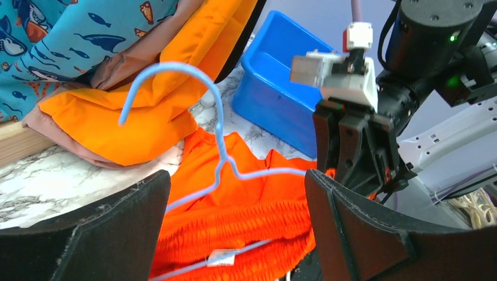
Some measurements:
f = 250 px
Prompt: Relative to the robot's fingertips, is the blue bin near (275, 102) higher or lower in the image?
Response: Higher

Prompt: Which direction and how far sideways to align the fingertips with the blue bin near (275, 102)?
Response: Right: 5.9 centimetres

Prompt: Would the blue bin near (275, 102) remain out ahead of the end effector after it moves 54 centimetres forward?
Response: Nope

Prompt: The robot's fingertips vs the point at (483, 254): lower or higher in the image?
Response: Higher

